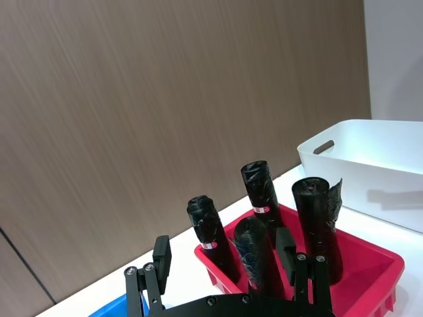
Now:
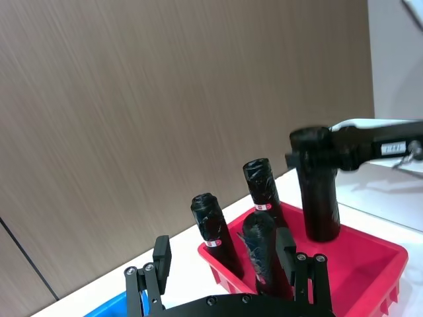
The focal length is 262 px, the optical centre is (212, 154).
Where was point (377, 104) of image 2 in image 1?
[373, 104]
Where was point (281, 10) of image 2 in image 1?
[278, 12]
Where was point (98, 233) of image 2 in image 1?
[96, 236]
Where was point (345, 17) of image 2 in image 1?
[341, 18]
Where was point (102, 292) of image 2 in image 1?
[99, 295]
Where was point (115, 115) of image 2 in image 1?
[112, 117]
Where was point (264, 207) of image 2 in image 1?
[262, 210]
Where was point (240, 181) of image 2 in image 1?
[238, 183]
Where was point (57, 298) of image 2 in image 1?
[54, 301]
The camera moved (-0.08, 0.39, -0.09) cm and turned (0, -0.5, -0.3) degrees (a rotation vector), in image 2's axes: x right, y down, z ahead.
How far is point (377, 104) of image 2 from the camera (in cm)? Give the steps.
Same point in image 1: (373, 104)
Lens distortion: small
With the camera's turn undone = (373, 104) rotated by (0, 0.5, 0.3) degrees = (376, 105)
Shift in x = 376 − 377 = -1 px, too small to triangulate
Depth by eye ≈ 84.1 cm
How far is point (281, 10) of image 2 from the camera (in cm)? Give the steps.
Same point in image 1: (278, 12)
Lens distortion: small
With the camera's turn undone = (278, 12) rotated by (0, 0.5, 0.3) degrees = (281, 12)
Shift in y = 12 − 10 = 2 px, too small to triangulate
Depth by eye ≈ 62.3 cm
